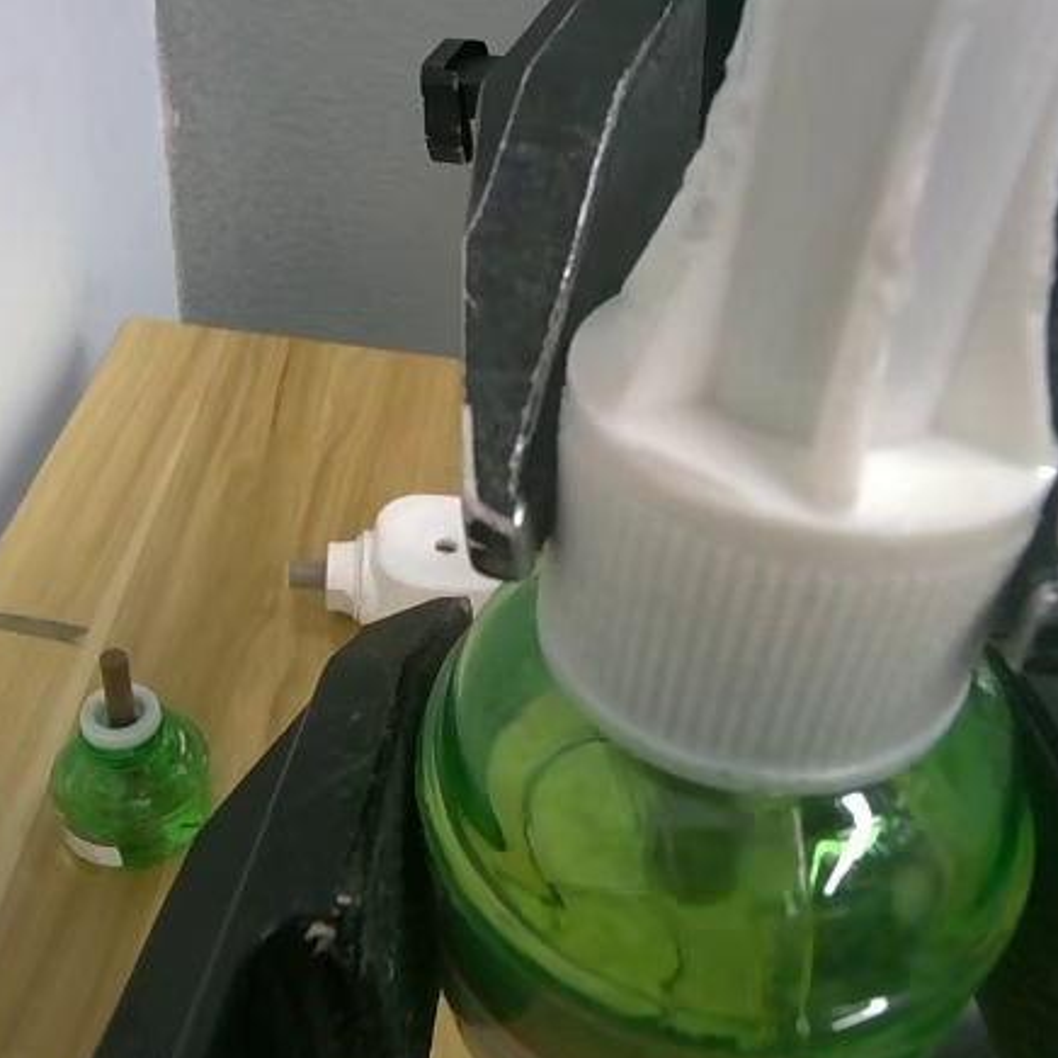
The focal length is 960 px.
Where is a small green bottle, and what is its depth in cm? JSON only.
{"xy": [132, 772], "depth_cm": 25.6}
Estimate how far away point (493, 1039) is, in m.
0.068
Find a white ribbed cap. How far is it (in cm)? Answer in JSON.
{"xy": [763, 450], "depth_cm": 5.2}
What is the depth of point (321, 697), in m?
0.072
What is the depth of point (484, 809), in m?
0.063
